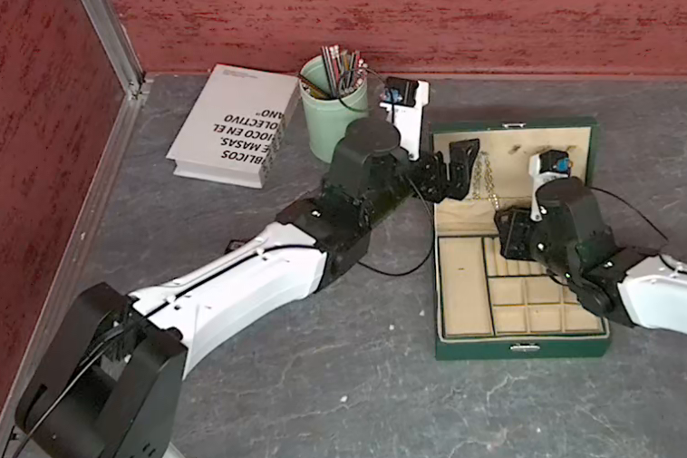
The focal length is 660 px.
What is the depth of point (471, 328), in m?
0.87
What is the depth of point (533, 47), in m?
1.22
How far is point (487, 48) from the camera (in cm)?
122.2
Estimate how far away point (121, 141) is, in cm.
117.3
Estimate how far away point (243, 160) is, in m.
1.06
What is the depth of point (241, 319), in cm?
54.1
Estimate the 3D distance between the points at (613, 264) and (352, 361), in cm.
39.4
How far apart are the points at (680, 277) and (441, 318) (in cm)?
35.0
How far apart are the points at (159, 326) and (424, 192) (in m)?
0.36
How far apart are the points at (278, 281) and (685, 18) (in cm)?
91.5
